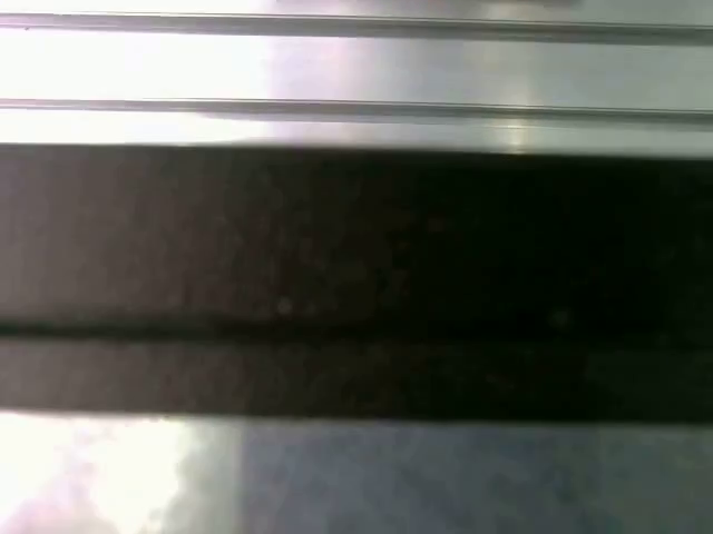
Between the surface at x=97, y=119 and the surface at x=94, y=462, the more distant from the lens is the surface at x=97, y=119.
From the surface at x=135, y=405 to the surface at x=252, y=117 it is 133 millimetres.
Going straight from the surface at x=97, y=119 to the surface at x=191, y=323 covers 102 millimetres.
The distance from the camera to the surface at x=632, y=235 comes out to 202 millimetres.
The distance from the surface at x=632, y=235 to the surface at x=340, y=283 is 136 millimetres.
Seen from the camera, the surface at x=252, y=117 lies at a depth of 199 millimetres.
